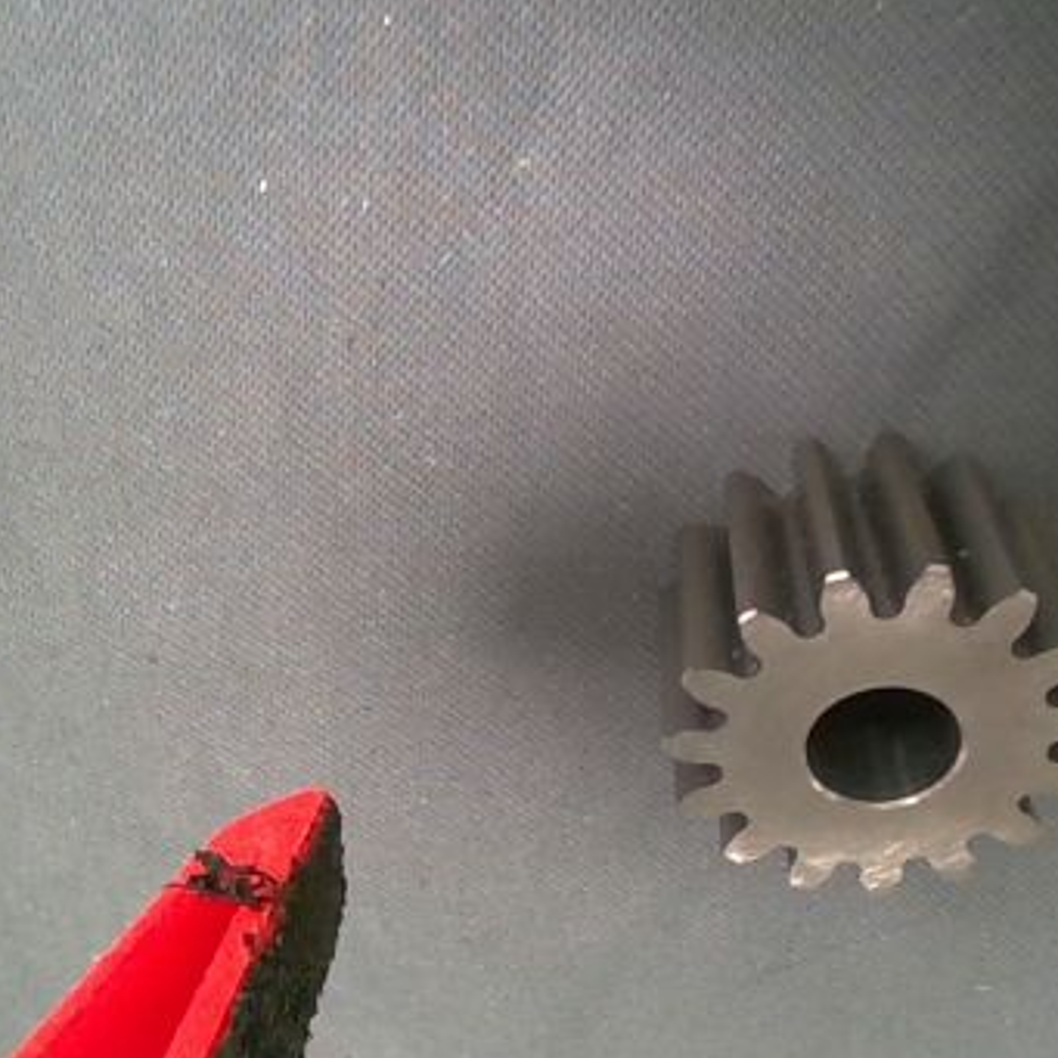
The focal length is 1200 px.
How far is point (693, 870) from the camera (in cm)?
15.4
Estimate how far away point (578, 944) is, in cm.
16.1
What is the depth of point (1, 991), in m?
0.167
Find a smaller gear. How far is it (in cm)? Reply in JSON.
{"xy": [879, 687], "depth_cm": 10.7}
